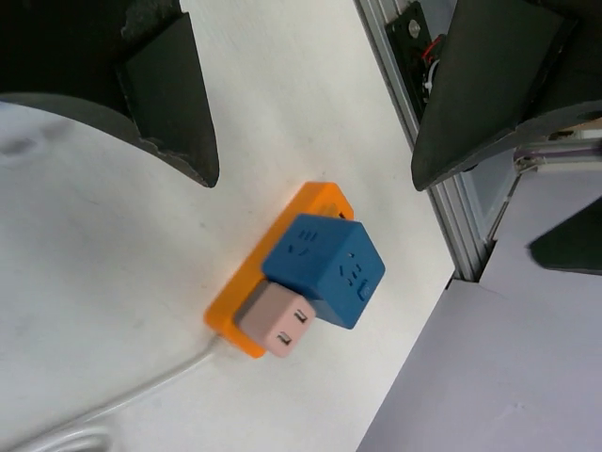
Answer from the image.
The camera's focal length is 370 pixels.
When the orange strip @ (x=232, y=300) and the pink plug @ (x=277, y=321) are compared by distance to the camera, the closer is the pink plug.
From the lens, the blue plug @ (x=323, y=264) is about 244 mm away.
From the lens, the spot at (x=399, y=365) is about 482 mm away.
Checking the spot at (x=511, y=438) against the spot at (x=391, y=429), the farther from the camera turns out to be the spot at (x=391, y=429).
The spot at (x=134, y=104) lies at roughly 74 mm from the camera.
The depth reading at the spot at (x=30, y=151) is 204 mm.
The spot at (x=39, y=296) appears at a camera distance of 213 mm.
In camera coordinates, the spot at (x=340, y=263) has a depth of 248 mm.
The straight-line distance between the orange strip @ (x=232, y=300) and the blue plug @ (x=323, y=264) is 78 mm.
